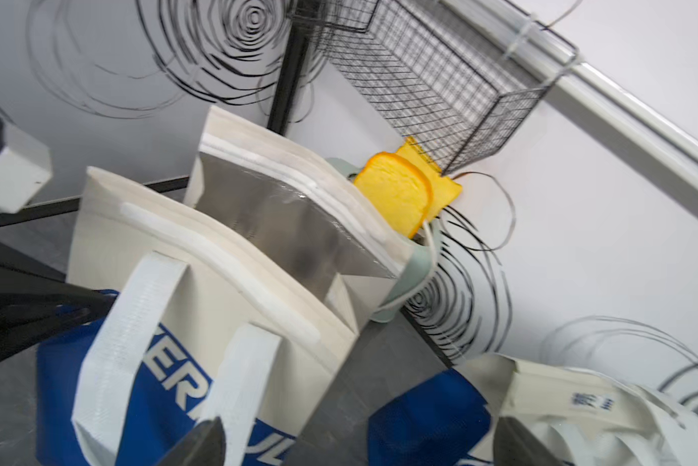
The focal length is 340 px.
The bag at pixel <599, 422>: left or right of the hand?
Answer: right
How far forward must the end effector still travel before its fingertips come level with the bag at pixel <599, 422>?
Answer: 14.1 centimetres
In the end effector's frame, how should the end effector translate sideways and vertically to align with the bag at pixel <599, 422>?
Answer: right by 21.2 centimetres, down by 18.1 centimetres
